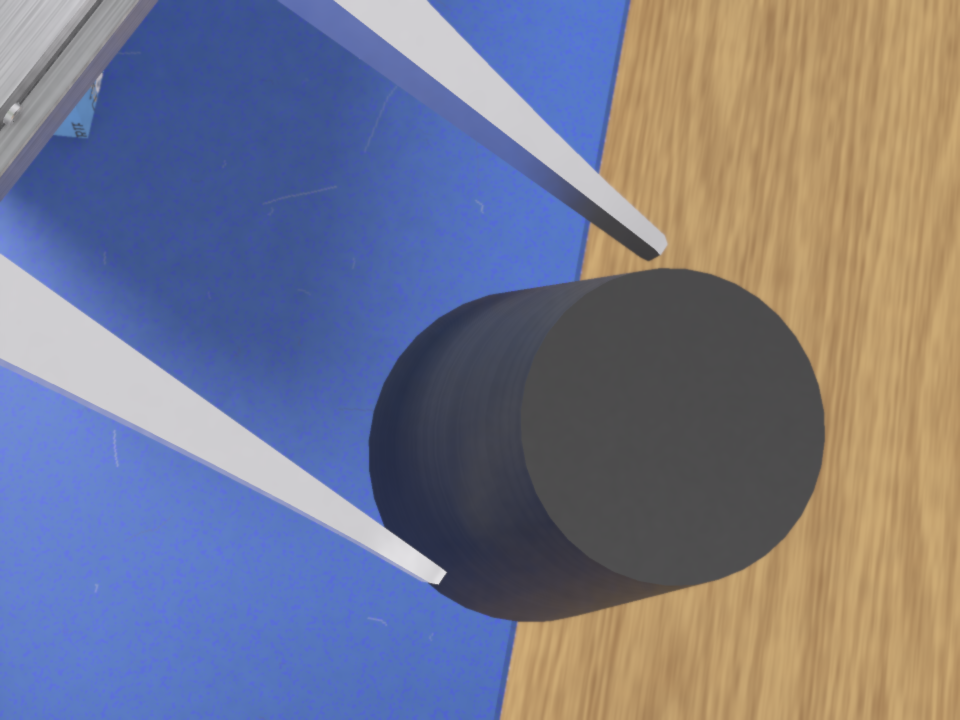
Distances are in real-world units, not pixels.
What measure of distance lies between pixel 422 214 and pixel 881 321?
3.702 ft

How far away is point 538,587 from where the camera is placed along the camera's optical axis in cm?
33.6

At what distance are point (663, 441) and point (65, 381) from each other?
0.386ft

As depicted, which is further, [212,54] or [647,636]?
[647,636]

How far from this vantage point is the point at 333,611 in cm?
55.7

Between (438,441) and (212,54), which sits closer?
(438,441)

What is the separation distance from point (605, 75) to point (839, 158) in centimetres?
114.8

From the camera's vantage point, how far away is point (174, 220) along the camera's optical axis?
618 mm

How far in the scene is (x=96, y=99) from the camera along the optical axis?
637mm

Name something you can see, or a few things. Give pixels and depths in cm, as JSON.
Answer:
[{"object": "cup", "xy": [597, 442], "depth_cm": 29.4}]

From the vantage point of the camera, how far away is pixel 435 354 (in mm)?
367

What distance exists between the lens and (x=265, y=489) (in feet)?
1.080

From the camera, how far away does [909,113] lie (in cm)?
176.7

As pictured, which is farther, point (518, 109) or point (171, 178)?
point (171, 178)

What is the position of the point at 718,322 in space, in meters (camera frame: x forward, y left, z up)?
(0.301, -0.044, 0.007)

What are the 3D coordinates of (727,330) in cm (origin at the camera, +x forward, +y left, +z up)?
(30.1, -4.6, 0.5)

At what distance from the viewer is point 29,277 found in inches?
12.60

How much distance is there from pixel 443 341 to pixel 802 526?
1.255m
